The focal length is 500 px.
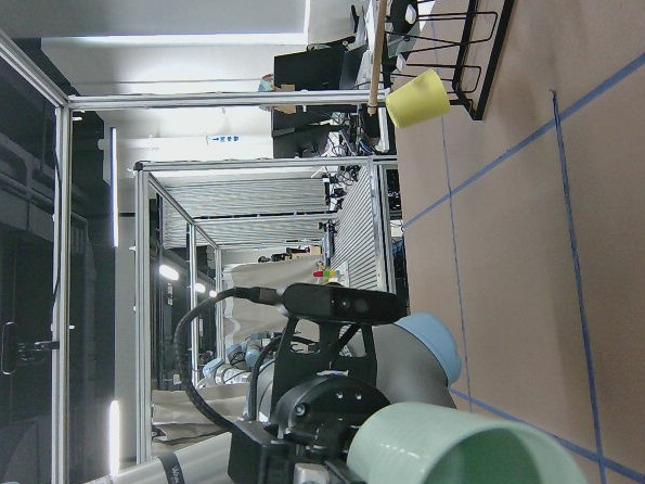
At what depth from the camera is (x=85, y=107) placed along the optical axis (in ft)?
4.418

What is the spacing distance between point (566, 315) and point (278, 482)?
0.506m

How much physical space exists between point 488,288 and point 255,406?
594 mm

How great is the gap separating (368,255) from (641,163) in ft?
5.679

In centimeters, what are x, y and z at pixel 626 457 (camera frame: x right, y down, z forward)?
(31.7, 22.5, 52.4)

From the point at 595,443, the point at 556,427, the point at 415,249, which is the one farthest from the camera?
the point at 415,249

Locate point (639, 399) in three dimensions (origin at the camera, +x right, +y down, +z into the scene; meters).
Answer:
(0.314, 0.157, 0.498)

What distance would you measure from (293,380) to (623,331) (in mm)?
378

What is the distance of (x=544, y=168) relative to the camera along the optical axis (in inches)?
25.61

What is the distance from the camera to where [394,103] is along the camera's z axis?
0.784m

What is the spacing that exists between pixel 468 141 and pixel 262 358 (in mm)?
664

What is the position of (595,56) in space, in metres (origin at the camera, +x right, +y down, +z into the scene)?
(0.293, -0.198, 0.535)

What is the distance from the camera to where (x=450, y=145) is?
99.5cm

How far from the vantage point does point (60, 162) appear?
132.0 centimetres

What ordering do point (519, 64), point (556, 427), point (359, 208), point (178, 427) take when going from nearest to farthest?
point (556, 427) < point (519, 64) < point (178, 427) < point (359, 208)

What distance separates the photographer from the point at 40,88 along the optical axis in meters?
1.227

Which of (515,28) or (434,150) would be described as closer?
(515,28)

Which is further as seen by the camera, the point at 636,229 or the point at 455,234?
the point at 455,234

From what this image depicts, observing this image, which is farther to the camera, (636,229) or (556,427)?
(556,427)

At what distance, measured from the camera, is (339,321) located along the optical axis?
326 millimetres

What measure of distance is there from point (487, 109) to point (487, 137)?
45mm

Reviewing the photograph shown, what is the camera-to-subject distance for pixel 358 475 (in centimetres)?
21.8

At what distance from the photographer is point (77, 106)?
1342mm
